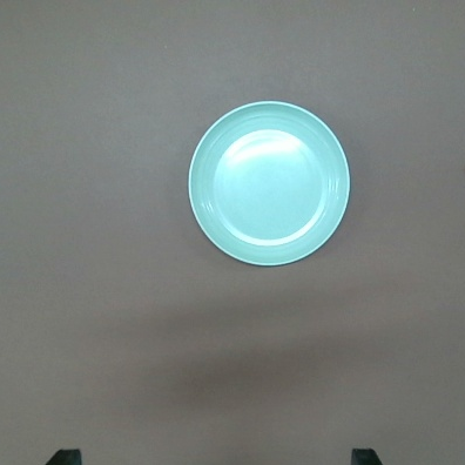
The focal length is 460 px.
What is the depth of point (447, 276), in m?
0.611
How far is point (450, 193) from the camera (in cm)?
58.9
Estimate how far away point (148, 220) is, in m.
0.590
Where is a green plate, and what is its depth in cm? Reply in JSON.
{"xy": [268, 175], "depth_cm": 57.7}
